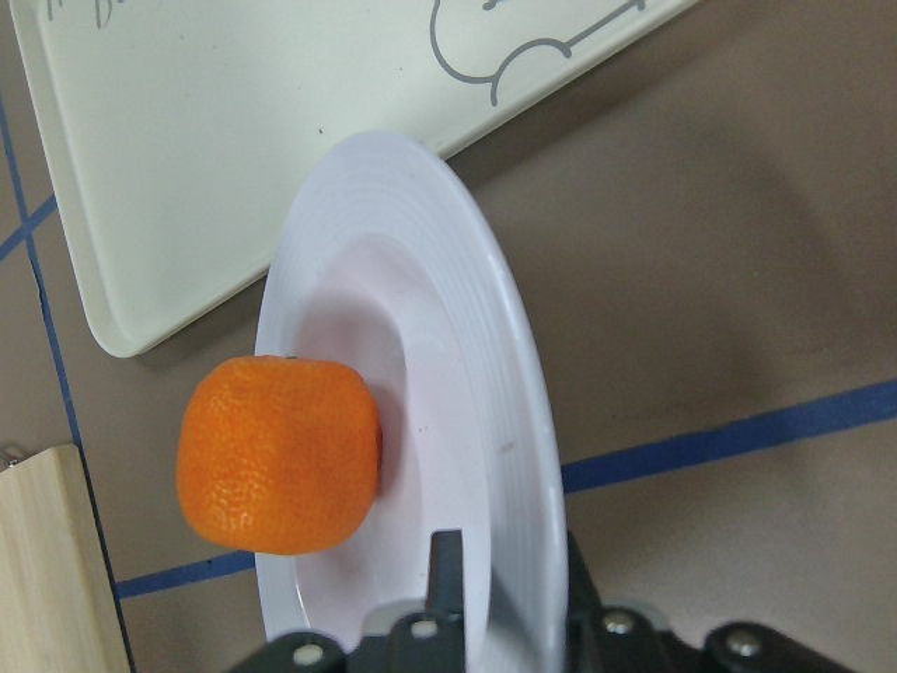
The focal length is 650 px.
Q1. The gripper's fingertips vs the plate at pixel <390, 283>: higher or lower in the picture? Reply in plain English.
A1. In the picture, the gripper's fingertips appear lower than the plate at pixel <390, 283>.

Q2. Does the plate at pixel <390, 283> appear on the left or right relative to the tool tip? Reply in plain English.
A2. Measured against the claw, the plate at pixel <390, 283> lies left.

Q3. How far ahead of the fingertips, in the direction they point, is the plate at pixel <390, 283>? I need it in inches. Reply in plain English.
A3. The approach depth from the fingertips to the plate at pixel <390, 283> is about 2 inches.

